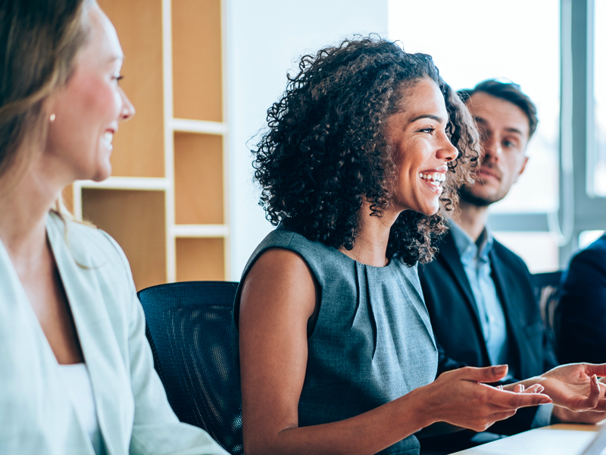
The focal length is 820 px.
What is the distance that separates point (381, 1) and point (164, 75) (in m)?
1.43

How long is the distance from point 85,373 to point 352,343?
45 centimetres

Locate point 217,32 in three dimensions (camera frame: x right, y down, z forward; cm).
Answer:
(-28, -64, 279)

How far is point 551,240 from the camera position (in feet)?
13.4

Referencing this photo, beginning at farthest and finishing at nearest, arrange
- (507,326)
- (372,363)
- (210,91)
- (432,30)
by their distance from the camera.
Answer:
(432,30) > (210,91) > (507,326) > (372,363)

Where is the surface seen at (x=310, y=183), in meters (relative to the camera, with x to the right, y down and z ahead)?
(0.01, -0.07, 1.41)

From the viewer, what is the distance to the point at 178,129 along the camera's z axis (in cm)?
266

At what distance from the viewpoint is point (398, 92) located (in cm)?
144

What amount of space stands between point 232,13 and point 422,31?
1.42 metres

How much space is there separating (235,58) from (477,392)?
224 centimetres

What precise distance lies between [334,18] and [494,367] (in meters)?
2.66

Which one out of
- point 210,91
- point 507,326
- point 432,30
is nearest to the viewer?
point 507,326

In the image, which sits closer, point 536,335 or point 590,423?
point 590,423

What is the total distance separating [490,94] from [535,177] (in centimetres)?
214

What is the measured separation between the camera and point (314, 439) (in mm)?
1149

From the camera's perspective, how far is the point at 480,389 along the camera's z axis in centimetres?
100

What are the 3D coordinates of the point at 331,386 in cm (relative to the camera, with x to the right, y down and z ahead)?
(5, 25, 130)

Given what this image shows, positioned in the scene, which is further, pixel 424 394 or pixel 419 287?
pixel 419 287

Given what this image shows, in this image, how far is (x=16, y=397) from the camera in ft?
2.92

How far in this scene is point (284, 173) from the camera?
145cm

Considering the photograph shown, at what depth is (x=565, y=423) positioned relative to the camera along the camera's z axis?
56.5 inches

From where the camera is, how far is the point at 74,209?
7.68 feet

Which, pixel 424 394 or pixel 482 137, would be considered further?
pixel 482 137
